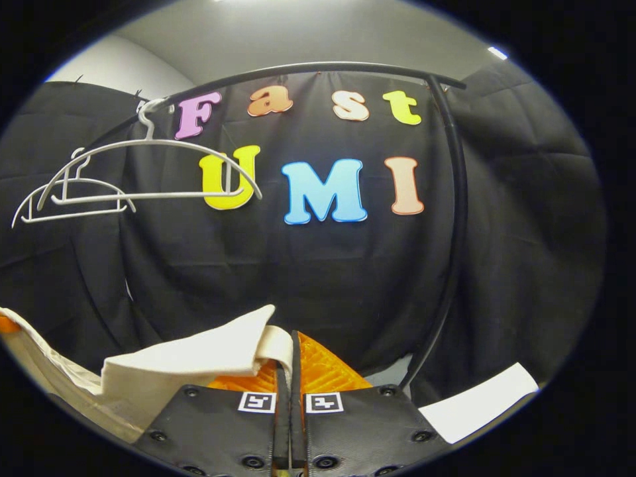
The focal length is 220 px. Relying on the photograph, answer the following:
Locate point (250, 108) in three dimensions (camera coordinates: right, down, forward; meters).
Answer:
(-0.308, -0.746, 0.838)

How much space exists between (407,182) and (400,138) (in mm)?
256

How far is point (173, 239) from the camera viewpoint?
85.2cm

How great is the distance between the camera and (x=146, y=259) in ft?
2.707

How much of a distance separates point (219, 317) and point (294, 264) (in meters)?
0.496

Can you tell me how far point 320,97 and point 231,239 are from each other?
0.909 metres

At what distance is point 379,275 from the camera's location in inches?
37.08

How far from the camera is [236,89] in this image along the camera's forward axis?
0.821 m

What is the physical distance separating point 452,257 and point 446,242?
10.6 cm

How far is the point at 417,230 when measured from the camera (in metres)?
0.939

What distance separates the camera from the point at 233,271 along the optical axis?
893 mm

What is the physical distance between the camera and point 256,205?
34.51 inches

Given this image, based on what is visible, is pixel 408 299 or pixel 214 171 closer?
pixel 214 171

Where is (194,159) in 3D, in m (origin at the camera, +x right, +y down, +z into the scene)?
(-0.583, -0.442, 0.839)

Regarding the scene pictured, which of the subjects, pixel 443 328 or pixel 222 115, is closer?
pixel 222 115

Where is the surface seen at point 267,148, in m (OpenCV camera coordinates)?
(-0.212, -0.464, 0.858)

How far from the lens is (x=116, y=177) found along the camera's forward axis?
748 millimetres

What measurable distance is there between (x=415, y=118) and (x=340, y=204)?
2.324 ft

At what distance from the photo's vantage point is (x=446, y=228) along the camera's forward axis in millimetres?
913

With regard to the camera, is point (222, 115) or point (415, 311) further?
point (415, 311)

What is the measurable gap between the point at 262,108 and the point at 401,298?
1.290 metres
